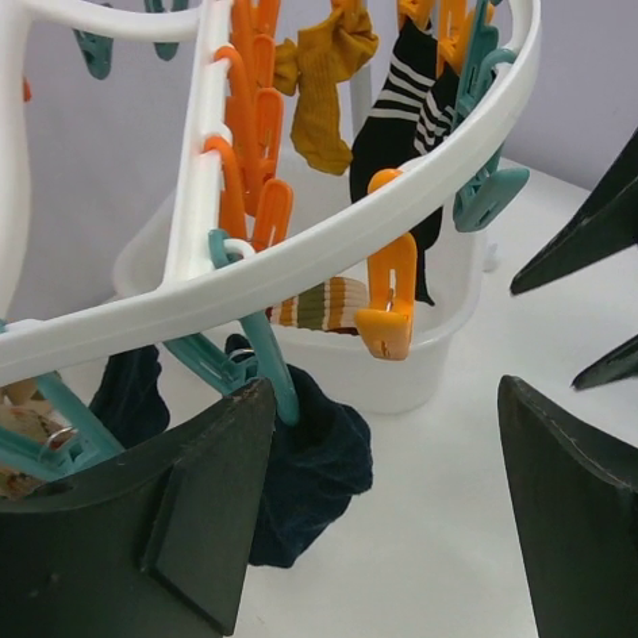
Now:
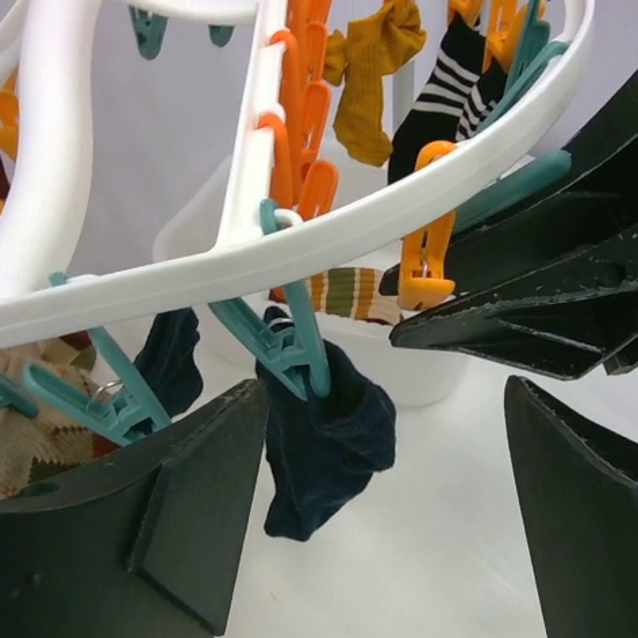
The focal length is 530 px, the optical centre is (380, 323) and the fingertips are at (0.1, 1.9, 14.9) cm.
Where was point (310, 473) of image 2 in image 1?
[288, 500]
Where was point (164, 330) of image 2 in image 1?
[120, 369]
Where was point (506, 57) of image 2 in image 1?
[457, 62]
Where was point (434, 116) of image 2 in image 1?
[392, 122]
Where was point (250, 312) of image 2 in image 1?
[210, 345]
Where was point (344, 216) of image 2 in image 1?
[296, 246]
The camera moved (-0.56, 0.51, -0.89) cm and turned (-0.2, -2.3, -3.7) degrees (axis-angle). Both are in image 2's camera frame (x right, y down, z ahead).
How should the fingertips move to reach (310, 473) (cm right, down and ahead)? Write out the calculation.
Match in image 1: (288, 500)
Lens distortion: small
Without the rotation = (288, 500) rotated by (0.2, 2.3, 3.7) degrees = (299, 491)
Shift in y = 491 - 473 = 18 px
Pixels from centre = 491 - 323 = 168 px
Depth = (focal length × move down - pixels from centre × move ahead) / shift = (530 × 0.51 - 168 × (-0.89)) / 18 = (270.3 - (-149.52)) / 18 = 419.82 / 18 = 23.3 cm
Right of the camera = (x - centre x) × depth / focal length = (310 - 380) × 23.3 / 530 = -3.1 cm
Down from the camera = (y - centre y) × depth / focal length = (473 - 323) × 23.3 / 530 = 6.6 cm
Offset = (right, down, depth) - fingertips = (-3.1, 6.6, 23.3) - (0.1, 1.9, 14.9) = (-3.2, 4.7, 8.4) cm
Between the fingers? no
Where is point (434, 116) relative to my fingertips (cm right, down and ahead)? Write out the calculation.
Match in image 1: (392, 122)
Lens distortion: small
Without the rotation = (392, 122) rotated by (0.2, 2.3, 3.7) degrees = (426, 121)
Shift in x = 426 - 434 = -8 px, too small to triangulate
Depth by eye ≈ 34.9 cm
Right of the camera = (x - centre x) × depth / focal length = (434 - 380) × 34.9 / 530 = 3.6 cm
Down from the camera = (y - centre y) × depth / focal length = (116 - 323) × 34.9 / 530 = -13.6 cm
Offset = (right, down, depth) - fingertips = (3.6, -13.6, 34.9) - (0.1, 1.9, 14.9) = (3.5, -15.5, 20.0) cm
Between the fingers? no
